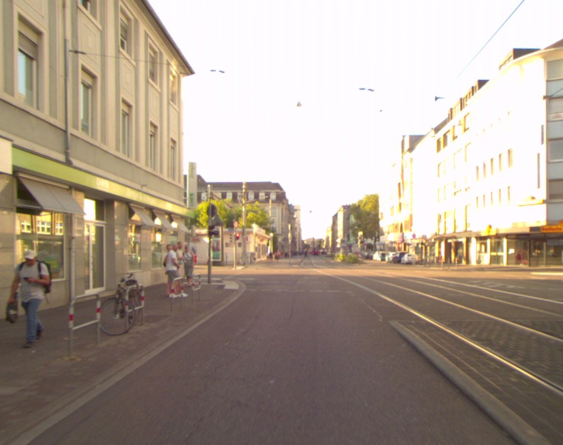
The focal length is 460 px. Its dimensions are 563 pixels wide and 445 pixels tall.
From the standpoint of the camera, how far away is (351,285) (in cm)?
1923

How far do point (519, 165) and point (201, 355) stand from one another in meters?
35.4

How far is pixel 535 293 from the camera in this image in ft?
50.1

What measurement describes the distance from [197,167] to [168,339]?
1743 centimetres

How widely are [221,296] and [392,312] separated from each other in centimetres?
704

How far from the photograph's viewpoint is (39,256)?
12.6 metres

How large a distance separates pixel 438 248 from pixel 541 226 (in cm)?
2605

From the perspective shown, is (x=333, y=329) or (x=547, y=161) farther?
(x=547, y=161)

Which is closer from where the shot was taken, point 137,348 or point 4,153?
point 137,348

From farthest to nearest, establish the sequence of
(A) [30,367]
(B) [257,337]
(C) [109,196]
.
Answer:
1. (C) [109,196]
2. (B) [257,337]
3. (A) [30,367]

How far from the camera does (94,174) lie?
14.6 metres

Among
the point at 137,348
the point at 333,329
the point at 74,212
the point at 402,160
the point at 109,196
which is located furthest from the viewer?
the point at 402,160

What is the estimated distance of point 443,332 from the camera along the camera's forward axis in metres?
8.40

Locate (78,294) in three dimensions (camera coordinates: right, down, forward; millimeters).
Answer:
(-5765, 2091, 13220)

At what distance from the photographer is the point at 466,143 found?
157 feet

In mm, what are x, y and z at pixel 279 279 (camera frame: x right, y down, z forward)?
(-17, 3123, 24231)

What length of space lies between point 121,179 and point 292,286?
814 cm

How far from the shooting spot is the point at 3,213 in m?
10.2

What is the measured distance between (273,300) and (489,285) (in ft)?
32.4

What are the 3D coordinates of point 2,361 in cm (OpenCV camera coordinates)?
(-423, 212, 700)

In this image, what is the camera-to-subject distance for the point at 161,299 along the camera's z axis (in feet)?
49.5

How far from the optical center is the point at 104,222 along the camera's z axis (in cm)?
1579
